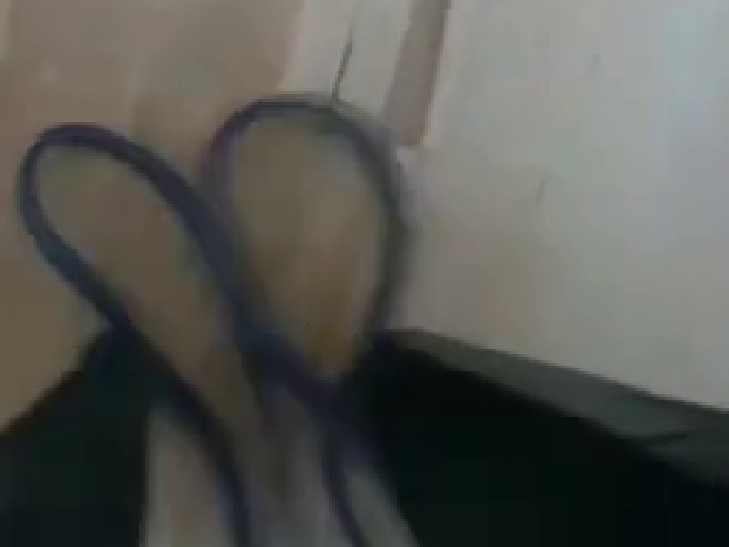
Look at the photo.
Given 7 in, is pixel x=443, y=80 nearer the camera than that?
Yes
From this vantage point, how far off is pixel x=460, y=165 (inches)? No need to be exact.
Approximately 3 in
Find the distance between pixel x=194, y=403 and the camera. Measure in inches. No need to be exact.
Approximately 3 in
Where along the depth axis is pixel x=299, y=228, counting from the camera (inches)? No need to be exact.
Approximately 3 in
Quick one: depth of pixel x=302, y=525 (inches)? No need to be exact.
Approximately 3 in
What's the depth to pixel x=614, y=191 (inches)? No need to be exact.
Approximately 3 in
